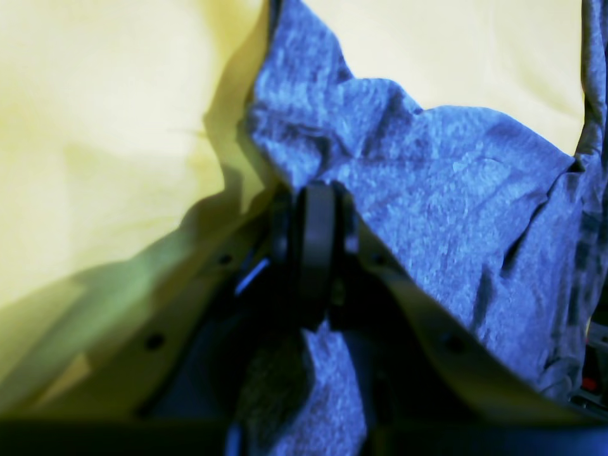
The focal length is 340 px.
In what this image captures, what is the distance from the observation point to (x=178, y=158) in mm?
117

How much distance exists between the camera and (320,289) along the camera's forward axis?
0.099 m

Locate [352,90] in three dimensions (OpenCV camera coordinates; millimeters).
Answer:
(19, -53, 133)

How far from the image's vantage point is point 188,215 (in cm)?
12.2

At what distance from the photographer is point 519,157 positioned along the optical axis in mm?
226

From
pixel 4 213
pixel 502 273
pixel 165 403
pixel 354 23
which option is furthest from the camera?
pixel 502 273

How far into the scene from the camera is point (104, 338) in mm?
111

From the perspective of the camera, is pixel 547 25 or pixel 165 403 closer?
pixel 165 403

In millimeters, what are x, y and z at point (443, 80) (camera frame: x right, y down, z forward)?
(82, -86, 200)

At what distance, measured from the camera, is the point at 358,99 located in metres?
0.136

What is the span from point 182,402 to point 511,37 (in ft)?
0.950

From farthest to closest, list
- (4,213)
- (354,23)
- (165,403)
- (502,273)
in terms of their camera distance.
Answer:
(502,273) > (354,23) > (4,213) > (165,403)

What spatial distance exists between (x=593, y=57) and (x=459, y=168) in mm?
268

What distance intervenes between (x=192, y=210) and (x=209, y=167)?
1.6 centimetres

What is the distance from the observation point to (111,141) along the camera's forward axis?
0.343 ft

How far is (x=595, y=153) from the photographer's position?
13.43 inches

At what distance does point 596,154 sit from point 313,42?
37.1 centimetres

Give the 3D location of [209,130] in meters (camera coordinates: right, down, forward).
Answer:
(-0.033, -0.034, 0.122)

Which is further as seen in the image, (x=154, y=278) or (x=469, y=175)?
(x=469, y=175)

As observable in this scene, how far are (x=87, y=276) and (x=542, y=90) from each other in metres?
0.339

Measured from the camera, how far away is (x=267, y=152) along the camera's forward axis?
12.1 centimetres

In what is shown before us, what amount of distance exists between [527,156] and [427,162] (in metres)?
0.115

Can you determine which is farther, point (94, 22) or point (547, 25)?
point (547, 25)
